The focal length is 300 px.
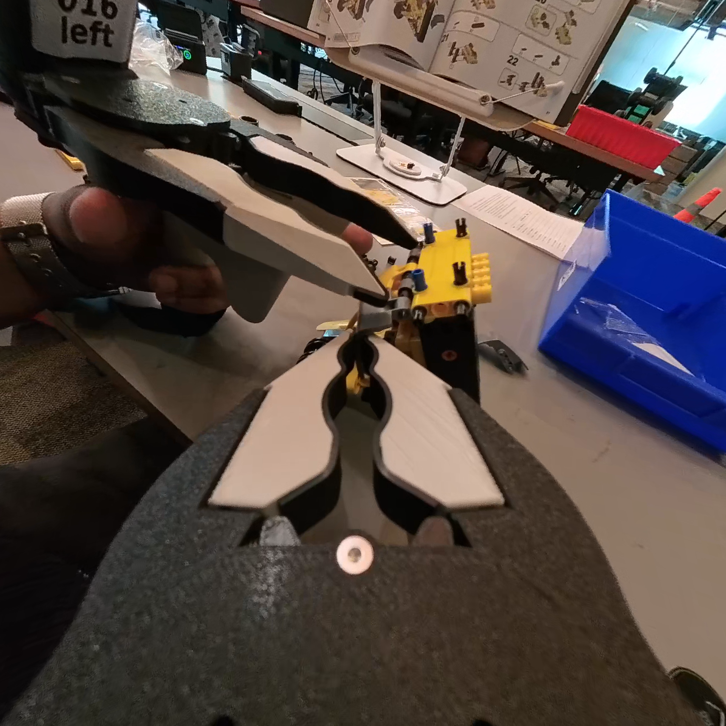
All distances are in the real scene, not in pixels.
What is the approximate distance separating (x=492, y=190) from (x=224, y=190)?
2.261 feet

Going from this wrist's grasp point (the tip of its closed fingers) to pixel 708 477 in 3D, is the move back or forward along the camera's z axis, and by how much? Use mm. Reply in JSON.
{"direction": "forward", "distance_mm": 101}

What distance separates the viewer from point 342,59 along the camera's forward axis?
0.43 m

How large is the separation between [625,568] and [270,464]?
23.7 centimetres

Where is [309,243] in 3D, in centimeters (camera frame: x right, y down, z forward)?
(-2.0, -4.5, 11.4)

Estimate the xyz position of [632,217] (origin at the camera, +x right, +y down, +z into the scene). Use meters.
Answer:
(0.366, -0.198, 0.413)

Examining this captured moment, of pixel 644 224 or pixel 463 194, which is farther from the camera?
pixel 463 194

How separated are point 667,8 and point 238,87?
7.02 meters

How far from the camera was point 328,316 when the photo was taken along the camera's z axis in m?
0.27

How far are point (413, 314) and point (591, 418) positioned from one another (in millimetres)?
236

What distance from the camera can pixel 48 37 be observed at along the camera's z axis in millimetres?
117

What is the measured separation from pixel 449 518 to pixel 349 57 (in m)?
0.59

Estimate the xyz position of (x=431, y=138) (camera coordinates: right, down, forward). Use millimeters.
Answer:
(428, -1407, 1910)

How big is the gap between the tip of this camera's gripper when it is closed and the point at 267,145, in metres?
0.11

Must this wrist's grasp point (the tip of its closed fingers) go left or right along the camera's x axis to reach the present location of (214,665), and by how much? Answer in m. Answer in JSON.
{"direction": "left", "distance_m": 0.020}

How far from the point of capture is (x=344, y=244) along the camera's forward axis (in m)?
0.12

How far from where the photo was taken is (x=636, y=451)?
252mm

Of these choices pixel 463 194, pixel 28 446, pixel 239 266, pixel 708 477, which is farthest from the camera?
pixel 28 446

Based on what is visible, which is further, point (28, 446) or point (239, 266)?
point (28, 446)

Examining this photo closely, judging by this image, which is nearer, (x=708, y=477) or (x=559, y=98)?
(x=708, y=477)

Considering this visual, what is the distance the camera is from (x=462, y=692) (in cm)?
3.9

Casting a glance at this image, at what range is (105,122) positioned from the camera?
4.54 inches

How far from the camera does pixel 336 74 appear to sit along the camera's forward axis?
178.9cm

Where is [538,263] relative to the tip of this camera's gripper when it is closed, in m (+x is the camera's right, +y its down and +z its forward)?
(0.262, -0.134, 0.302)

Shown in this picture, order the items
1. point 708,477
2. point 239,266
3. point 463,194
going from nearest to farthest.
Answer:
point 239,266 → point 708,477 → point 463,194

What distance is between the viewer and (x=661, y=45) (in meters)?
4.20

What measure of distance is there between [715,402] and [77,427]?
4.057 ft
